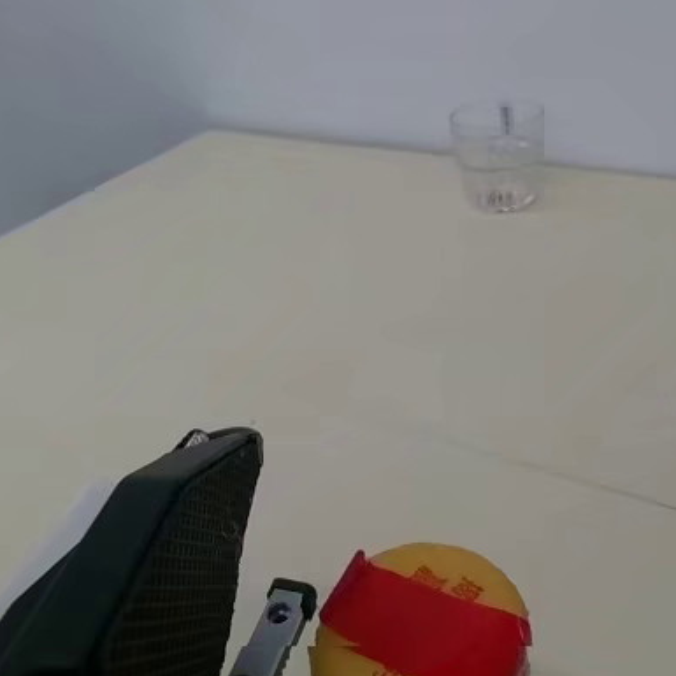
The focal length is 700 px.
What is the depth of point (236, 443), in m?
0.093
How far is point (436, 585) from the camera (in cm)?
9.6
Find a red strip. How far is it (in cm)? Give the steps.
Position in the image: (453, 643)
Edge pixels: (405, 675), (442, 592)
Apparent size = √((442 - 405)² + (675 - 592)²) = 91 px
Actual size ≈ 1.2 cm
Depth = focal length × actual size / apparent size = 700 × 1.2 / 91 = 9.2 cm
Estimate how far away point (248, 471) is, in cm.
9.6
